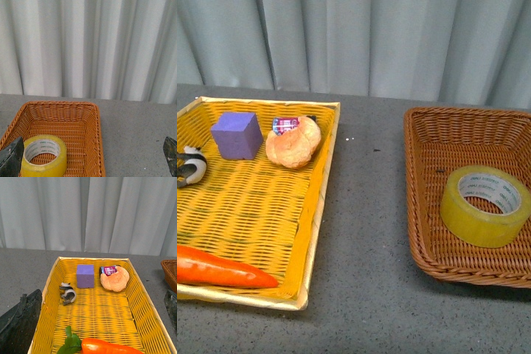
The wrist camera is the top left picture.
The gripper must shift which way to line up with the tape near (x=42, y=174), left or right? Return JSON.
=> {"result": "left"}
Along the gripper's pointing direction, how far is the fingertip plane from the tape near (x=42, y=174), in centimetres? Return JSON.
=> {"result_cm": 14.5}
